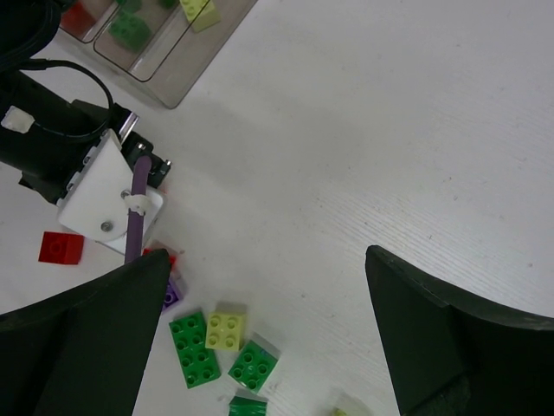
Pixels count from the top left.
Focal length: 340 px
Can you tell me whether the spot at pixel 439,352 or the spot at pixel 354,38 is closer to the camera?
the spot at pixel 439,352
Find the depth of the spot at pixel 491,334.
2.4 in
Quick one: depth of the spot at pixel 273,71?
14.4 in
